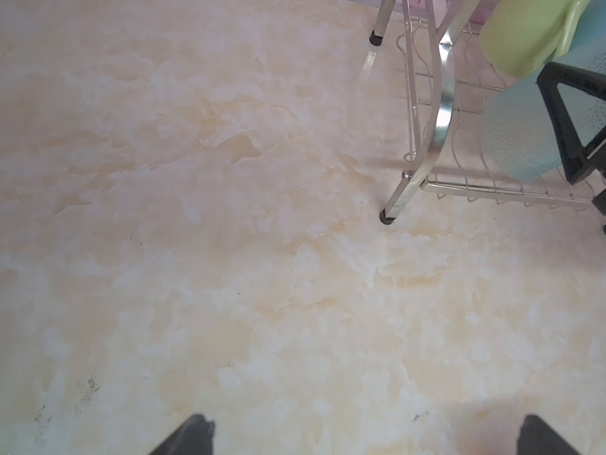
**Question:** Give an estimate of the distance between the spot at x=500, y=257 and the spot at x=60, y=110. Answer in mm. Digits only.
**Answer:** 458

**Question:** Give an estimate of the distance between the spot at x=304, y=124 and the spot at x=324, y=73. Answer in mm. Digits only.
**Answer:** 74

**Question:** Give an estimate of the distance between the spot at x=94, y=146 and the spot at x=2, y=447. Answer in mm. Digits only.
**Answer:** 225

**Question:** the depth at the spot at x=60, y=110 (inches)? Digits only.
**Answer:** 14.0

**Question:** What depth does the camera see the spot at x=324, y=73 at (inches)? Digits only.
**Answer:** 16.1

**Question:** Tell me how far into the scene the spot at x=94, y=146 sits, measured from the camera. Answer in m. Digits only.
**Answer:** 0.349

